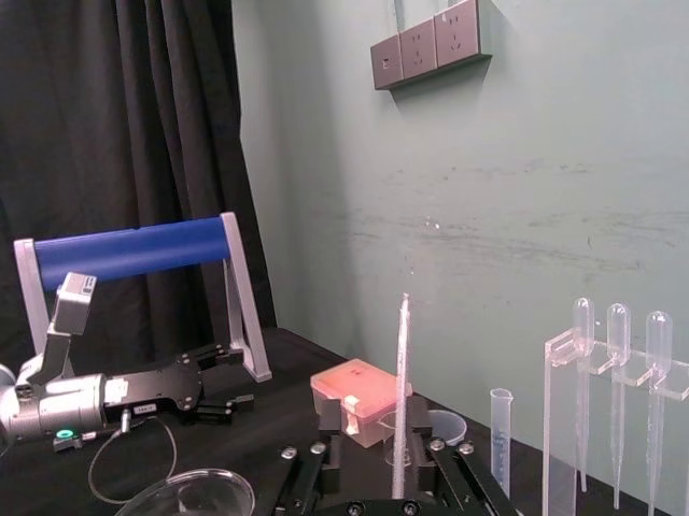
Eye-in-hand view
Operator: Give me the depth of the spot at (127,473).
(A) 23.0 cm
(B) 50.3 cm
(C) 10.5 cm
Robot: B
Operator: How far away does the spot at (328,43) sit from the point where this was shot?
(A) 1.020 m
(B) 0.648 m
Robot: A
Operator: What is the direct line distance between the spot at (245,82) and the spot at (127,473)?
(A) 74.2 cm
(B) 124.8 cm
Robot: B
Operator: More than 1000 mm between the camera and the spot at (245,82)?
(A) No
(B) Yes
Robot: B
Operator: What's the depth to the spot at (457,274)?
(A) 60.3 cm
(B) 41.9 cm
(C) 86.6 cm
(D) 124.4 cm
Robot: C
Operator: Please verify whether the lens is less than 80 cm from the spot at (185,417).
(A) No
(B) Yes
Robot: B
